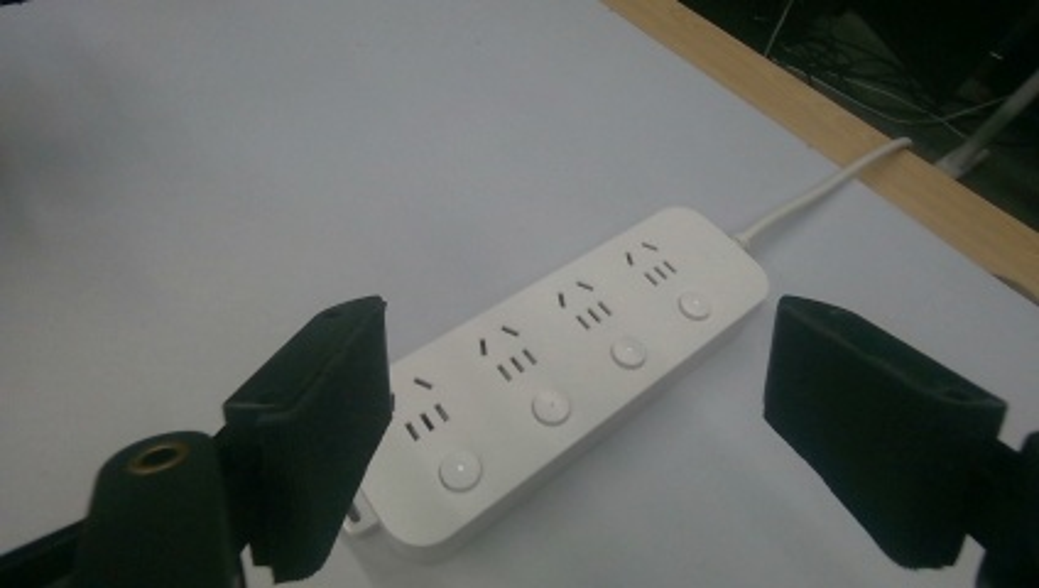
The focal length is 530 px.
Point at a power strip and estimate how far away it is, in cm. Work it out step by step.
Position in the image: (518, 388)
Opposite edges: (486, 311), (588, 444)
Apparent size = √((588 − 486)² + (444 − 311)²) = 168 px
Actual size ≈ 6.8 cm
Depth = focal length × actual size ÷ apparent size = 530 × 6.8 ÷ 168 = 21.5 cm
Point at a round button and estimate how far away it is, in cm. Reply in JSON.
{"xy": [459, 466], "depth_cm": 18.9}
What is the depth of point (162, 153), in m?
0.30
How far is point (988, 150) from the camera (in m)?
1.65
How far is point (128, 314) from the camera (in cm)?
24.6
